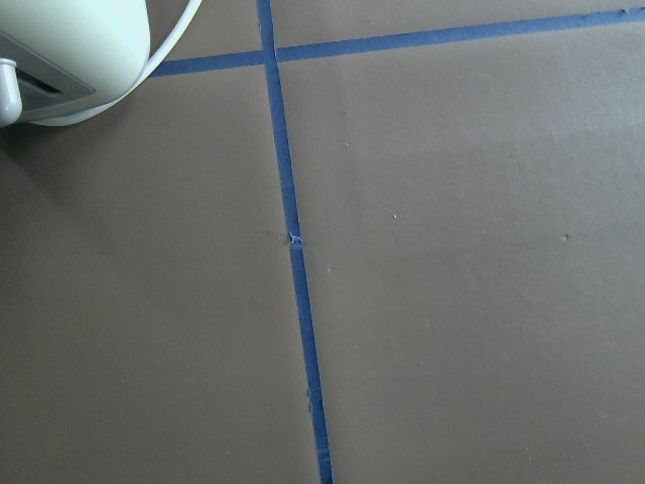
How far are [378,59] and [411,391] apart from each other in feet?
0.838

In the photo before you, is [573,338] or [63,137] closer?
[63,137]

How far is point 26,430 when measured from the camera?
356mm

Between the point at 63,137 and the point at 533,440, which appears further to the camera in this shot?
the point at 533,440

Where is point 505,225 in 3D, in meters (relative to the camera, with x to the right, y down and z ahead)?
(0.141, -0.015, 0.362)

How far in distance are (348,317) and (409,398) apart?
0.081m

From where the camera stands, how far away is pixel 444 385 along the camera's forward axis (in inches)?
14.47

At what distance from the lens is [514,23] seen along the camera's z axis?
354 mm

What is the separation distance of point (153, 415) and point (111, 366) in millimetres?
50

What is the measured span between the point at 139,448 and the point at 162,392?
4.7cm

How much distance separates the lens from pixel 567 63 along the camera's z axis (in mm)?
357

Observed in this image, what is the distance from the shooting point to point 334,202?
1.170ft

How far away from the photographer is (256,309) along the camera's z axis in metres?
0.359

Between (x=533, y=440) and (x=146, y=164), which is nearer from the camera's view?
(x=146, y=164)

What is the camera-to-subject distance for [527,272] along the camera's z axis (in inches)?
14.38

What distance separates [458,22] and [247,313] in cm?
27.1

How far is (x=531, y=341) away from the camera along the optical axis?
0.368 meters

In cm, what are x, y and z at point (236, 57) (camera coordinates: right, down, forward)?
(-6.4, -13.8, 34.7)

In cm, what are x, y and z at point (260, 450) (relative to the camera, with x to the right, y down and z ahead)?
(-4.8, 15.9, 36.4)

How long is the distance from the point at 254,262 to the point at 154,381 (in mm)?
119

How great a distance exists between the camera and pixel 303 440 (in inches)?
14.36
